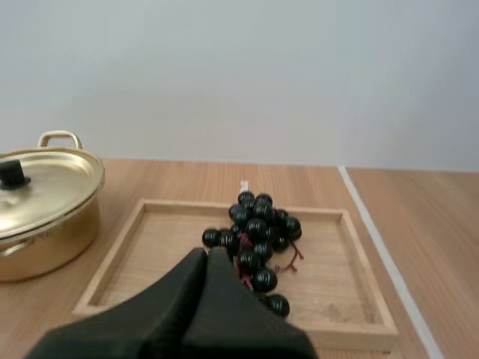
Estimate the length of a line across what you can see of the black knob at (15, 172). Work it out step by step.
Actual size ~ 2.8 cm
Endpoints: (15, 160), (15, 188)
Size in the image = 188 - 160 = 28 px
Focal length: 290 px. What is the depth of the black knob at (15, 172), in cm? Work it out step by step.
Distance = focal length * actual size / size in the image = 290 * 2.8 / 28 = 29.0 cm
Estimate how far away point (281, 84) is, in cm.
42.6
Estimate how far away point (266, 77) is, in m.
0.42
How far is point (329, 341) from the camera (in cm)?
23.3
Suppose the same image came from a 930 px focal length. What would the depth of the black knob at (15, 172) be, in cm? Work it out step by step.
Distance = focal length * actual size / size in the image = 930 * 2.8 / 28 = 93.0 cm
